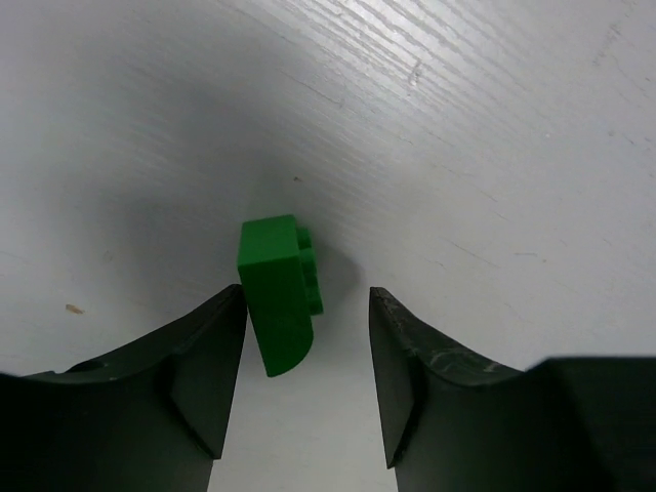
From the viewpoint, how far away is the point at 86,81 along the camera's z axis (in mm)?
121

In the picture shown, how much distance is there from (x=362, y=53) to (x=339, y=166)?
37 mm

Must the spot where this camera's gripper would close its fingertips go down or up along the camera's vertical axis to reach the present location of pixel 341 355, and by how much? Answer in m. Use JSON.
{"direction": "down", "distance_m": 0.031}

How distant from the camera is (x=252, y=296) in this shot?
0.127 m

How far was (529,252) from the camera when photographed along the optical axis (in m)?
0.169

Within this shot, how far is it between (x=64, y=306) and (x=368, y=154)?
13.1cm

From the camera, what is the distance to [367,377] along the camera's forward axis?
19.2cm

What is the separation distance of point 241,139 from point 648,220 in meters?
0.170

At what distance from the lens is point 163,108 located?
12.7cm

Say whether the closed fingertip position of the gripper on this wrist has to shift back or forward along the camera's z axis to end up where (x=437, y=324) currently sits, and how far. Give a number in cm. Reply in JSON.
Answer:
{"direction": "forward", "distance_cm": 3.2}

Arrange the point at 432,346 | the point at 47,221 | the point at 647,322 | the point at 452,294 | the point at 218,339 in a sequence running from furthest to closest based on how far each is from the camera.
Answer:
1. the point at 647,322
2. the point at 452,294
3. the point at 47,221
4. the point at 218,339
5. the point at 432,346

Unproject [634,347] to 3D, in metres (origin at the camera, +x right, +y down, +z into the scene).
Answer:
(0.161, 0.050, 0.203)

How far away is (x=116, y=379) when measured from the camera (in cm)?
6.0

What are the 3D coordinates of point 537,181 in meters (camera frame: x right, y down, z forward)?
(0.084, -0.026, 0.154)

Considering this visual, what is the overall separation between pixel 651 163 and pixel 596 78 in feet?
0.151

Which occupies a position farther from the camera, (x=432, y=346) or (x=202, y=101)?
(x=202, y=101)

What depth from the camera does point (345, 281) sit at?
16.5cm

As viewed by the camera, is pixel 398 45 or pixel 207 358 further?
pixel 398 45

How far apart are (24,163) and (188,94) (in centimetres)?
5.9

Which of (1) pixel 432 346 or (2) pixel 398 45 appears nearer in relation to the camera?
(1) pixel 432 346

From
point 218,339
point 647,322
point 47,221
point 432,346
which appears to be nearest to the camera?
point 432,346

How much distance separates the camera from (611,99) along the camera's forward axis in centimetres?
14.2

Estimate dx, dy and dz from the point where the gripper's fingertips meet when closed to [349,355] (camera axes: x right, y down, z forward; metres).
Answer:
(0.018, 0.031, 0.034)

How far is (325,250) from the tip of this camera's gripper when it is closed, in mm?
20

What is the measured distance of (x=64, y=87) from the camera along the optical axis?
0.121m

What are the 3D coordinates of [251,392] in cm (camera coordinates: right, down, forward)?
(-3.2, 6.6, 18.8)

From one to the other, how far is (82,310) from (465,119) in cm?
16.1
